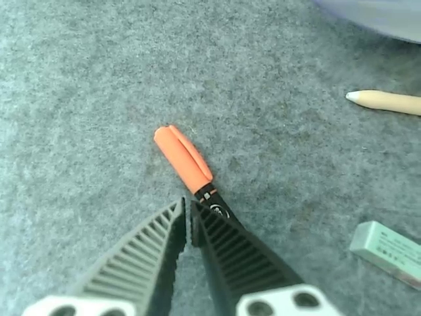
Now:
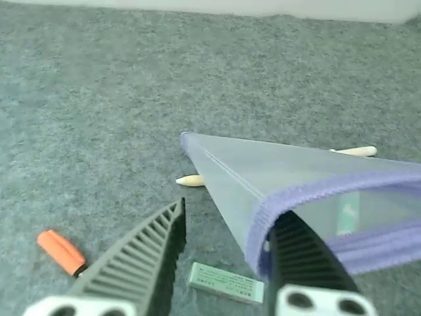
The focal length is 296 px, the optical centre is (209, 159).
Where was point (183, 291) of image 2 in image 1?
[340, 257]
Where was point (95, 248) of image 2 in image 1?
[224, 165]
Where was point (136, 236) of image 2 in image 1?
on the gripper
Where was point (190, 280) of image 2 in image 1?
[364, 246]
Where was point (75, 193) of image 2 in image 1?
[203, 86]
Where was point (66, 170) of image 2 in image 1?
[194, 54]
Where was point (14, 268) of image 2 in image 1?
[122, 167]
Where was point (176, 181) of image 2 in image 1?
[346, 95]
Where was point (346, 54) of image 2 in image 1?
out of view
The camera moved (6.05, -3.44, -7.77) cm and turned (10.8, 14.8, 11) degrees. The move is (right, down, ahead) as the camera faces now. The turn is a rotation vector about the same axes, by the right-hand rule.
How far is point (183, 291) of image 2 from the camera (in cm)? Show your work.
Same point in image 1: (340, 257)
Lens distortion: small
Corrected for the turn = (340, 257) rotated by (-10.8, -14.8, -11) degrees = (283, 292)
Shift in x = 283 - 183 = 100 px
Pixels from centre = 283 - 209 = 74 px
Depth = (focal length · move right - pixels from centre · move ahead) / shift = (296 · 6.05 - 74 · (-7.77)) / 100 = (1790.8 - (-574.98)) / 100 = 2365.78 / 100 = 23.7 cm
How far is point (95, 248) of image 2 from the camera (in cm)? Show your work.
Same point in image 1: (224, 165)
Lens distortion: small
Corrected for the turn = (224, 165) rotated by (-10.8, -14.8, -11) degrees = (153, 227)
Shift in x = 153 - 95 = 58 px
Pixels from centre = 153 - 209 = -56 px
Depth = (focal length · move right - pixels from centre · move ahead) / shift = (296 · 6.05 - (-56) · (-7.77)) / 58 = (1790.8 - 435.12) / 58 = 1355.68 / 58 = 23.4 cm
